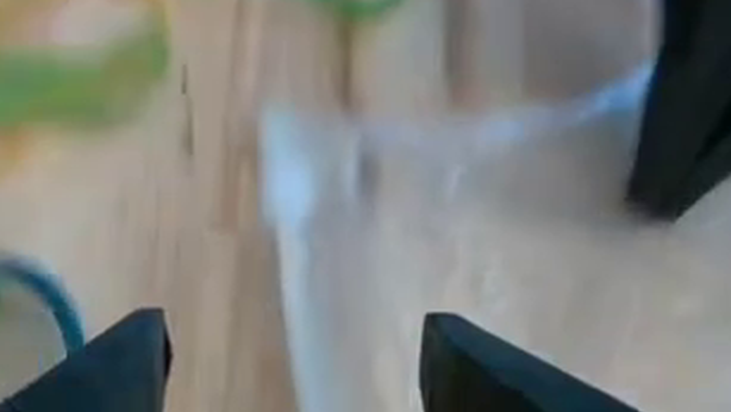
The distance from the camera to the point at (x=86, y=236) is 17cm.
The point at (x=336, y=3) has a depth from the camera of 22cm.
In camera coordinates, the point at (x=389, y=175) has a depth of 21cm.
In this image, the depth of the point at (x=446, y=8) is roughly 24cm.
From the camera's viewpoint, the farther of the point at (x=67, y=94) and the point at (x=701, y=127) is the point at (x=701, y=127).
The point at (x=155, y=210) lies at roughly 18cm from the camera.
